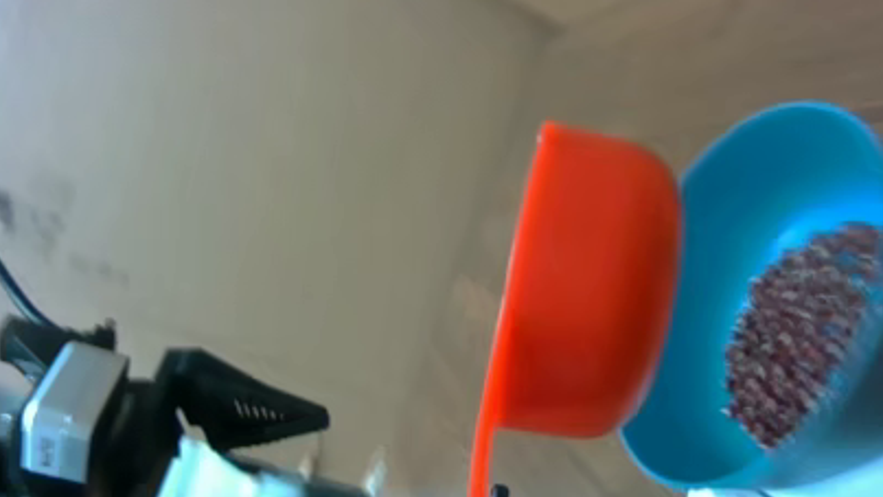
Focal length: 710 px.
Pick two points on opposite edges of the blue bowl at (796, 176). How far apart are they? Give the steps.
Actual size: about 13.7 cm
Opposite edges: (759, 484), (850, 114)
Size in the image = sqrt((850 - 759)^2 + (484 - 114)^2) = 381 px
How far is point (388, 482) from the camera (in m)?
1.010
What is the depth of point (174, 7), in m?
0.876
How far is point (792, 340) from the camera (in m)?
0.329
